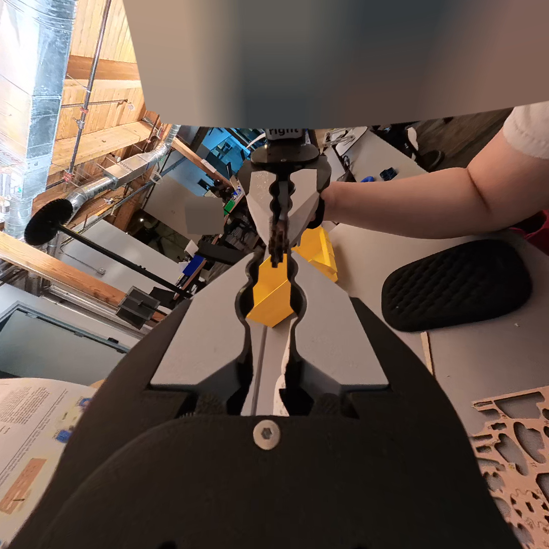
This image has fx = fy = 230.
[request] Could you estimate how far point (87,1) is from the camera? (Unit: feet) Number only.
[reply] 8.9
[request] closest to cam between point (29,168) and point (60,136)?
[reply] point (29,168)
[request] camera to point (50,356) longer than camera to point (412,266)? Reply YES or NO.
[reply] YES
[request] Calculate the distance from point (87,1) to point (60,136). (Unit: feet) Number only.
[reply] 5.8
[request] Taking depth into account, what's the distance between point (328,388) and point (541,405)? (Unit: feet) Number only.
[reply] 1.0
[request] Depth estimate for point (541,405), please. (Unit: feet) Number only.
[reply] 0.7
[request] the camera and point (328,388) less than 0.1 feet apart? Reply YES or NO.
[reply] NO
